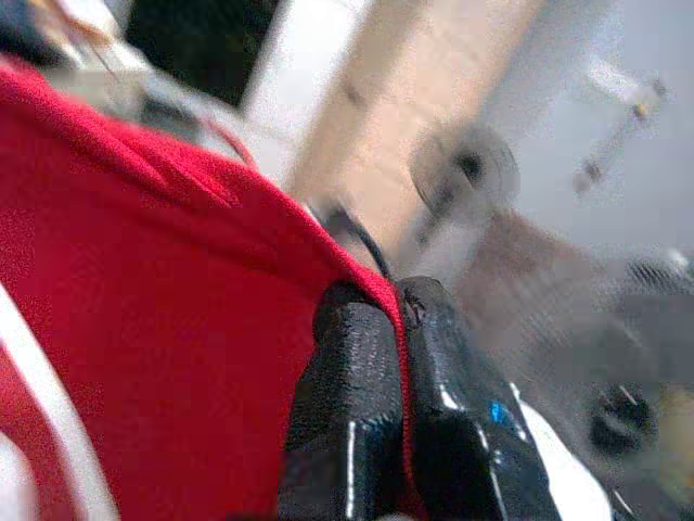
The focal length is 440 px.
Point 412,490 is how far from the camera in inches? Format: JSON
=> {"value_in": 2.4}
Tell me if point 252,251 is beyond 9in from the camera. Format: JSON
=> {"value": false}
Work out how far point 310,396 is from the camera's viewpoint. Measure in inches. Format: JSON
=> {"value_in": 2.5}
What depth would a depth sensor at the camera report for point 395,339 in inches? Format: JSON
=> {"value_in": 2.8}
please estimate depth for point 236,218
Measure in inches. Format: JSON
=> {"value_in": 3.9}
